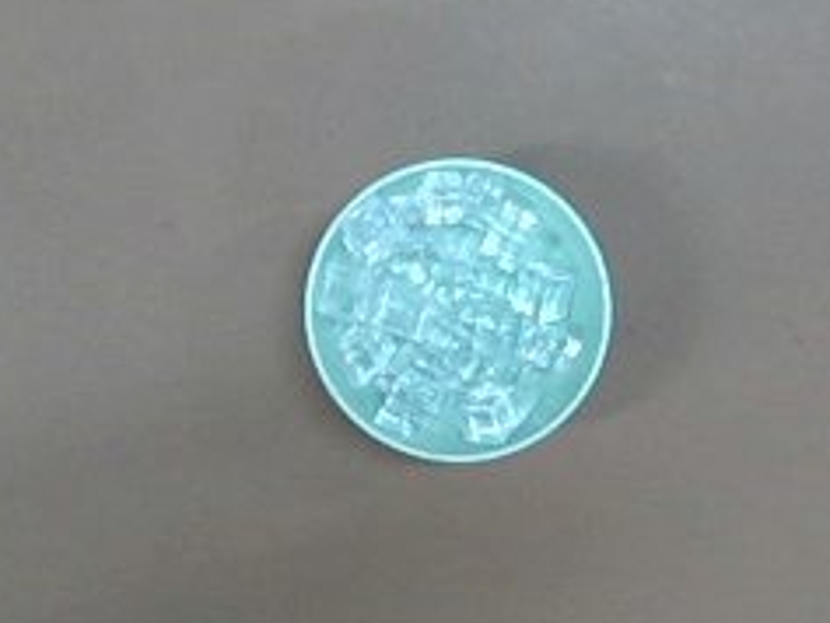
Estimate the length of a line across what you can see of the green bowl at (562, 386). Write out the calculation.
Physical size ≈ 13.6 cm
Edge pixels: (302, 309), (611, 309)
Size in the image = 611 - 302 = 309 px
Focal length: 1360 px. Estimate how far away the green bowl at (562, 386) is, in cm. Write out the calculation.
Distance from the camera = focal length · physical size / size in the image = 1360 · 13.6 / 309 = 59.9 cm
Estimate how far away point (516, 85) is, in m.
0.636
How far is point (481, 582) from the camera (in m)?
0.661
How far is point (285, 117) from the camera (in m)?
0.637
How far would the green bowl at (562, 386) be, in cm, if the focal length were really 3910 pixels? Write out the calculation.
Distance from the camera = focal length · physical size / size in the image = 3910 · 13.6 / 309 = 172.1 cm
